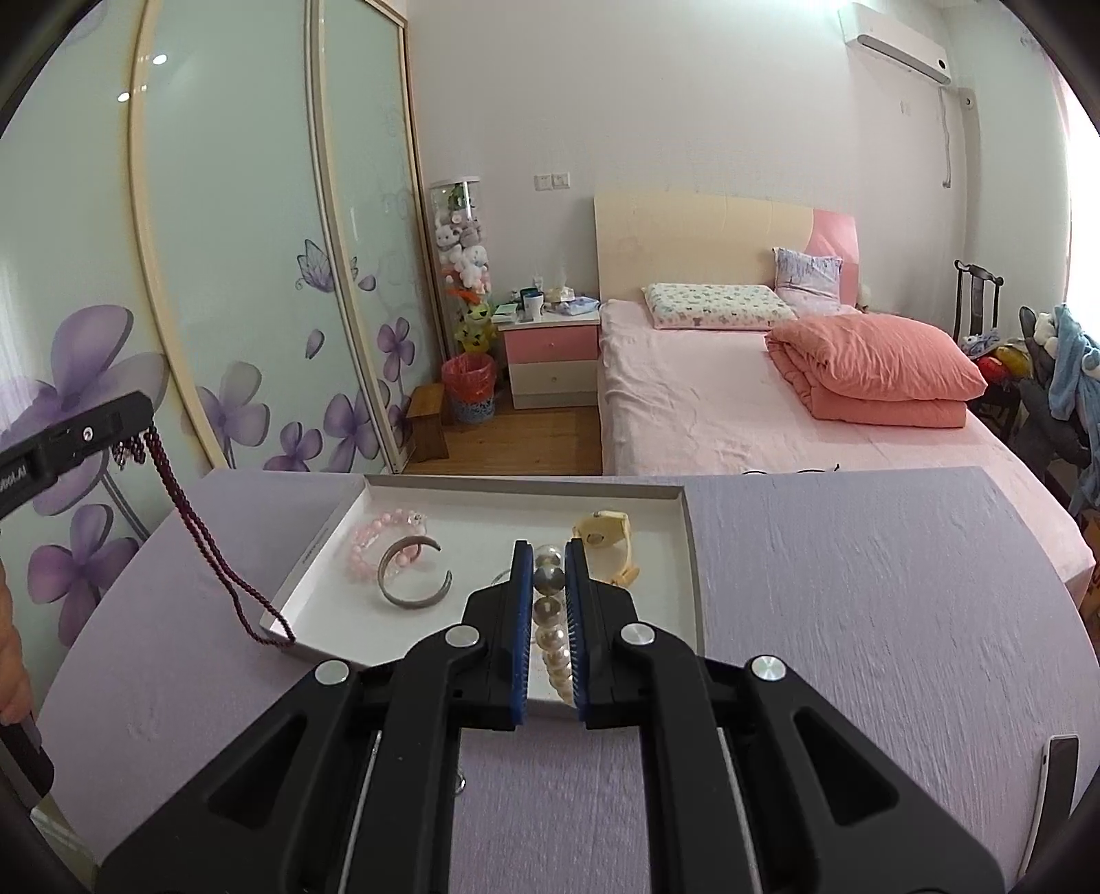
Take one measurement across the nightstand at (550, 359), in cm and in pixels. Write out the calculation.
Physical size ≈ 46.6 cm
Endpoints: (548, 312), (553, 406)
Size in the image = √((553 − 548)² + (406 − 312)²) = 94 px
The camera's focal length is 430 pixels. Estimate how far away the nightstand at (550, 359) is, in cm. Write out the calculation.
Distance from the camera = focal length × physical size ÷ size in the image = 430 × 46.6 ÷ 94 = 213.2 cm
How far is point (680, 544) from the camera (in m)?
0.338
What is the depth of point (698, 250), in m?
1.876
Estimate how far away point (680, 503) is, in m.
0.364
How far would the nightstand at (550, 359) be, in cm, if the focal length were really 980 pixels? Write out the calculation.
Distance from the camera = focal length × physical size ÷ size in the image = 980 × 46.6 ÷ 94 = 485.8 cm
